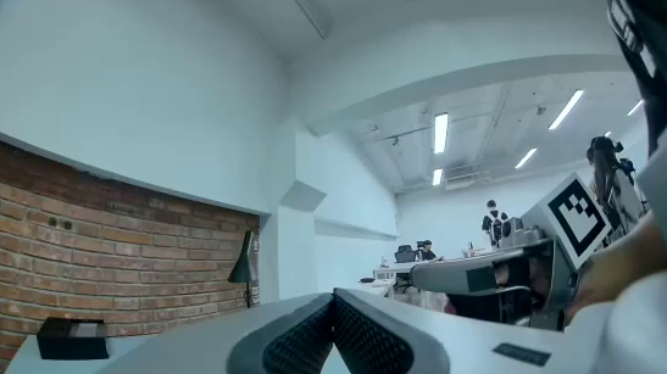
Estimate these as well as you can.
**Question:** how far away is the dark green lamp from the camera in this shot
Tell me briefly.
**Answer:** Looks like 74.5 cm.

